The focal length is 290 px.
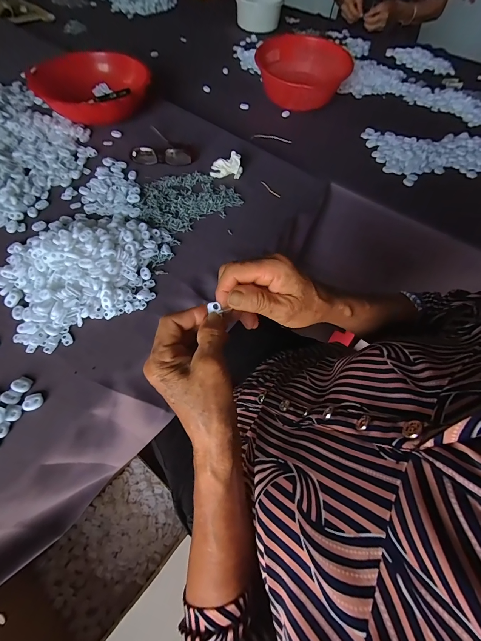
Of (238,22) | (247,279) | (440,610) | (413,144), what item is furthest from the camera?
(238,22)

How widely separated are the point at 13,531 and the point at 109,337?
258 mm

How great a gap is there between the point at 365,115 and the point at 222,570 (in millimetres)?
1022

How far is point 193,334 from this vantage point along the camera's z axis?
0.262m

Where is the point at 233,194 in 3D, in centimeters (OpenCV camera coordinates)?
(-1.4, -24.3, 56.6)

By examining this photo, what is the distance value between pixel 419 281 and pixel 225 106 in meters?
0.682

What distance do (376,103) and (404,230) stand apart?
19.95 inches

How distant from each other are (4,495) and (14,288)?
272 mm

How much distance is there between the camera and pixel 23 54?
805 mm

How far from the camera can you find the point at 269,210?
562mm

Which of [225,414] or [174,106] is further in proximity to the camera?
[174,106]

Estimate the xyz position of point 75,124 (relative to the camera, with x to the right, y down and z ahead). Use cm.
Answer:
(-35.6, -42.3, 63.3)

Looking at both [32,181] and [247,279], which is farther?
[32,181]

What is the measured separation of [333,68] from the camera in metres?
0.798

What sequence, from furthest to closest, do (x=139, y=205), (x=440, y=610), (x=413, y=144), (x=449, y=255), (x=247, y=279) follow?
(x=413, y=144) > (x=449, y=255) > (x=139, y=205) > (x=247, y=279) > (x=440, y=610)

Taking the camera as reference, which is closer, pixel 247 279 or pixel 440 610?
pixel 440 610

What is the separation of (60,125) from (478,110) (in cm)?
105.8

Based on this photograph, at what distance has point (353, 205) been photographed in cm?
61.3

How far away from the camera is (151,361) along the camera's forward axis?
22.2cm

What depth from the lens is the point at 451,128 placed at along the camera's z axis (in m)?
0.819

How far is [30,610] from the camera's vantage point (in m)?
0.589

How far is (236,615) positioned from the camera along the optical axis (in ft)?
0.700

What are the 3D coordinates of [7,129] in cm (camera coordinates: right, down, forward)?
(-48.0, -39.3, 60.3)
